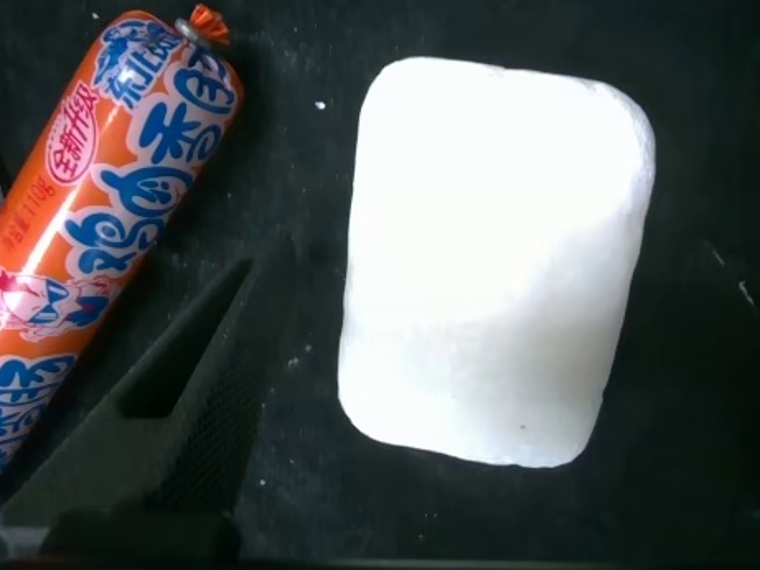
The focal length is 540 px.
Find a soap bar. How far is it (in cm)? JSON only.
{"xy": [505, 180], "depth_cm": 10.0}
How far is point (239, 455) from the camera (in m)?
0.097
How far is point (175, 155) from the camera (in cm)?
10.8
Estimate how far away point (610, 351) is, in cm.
11.2
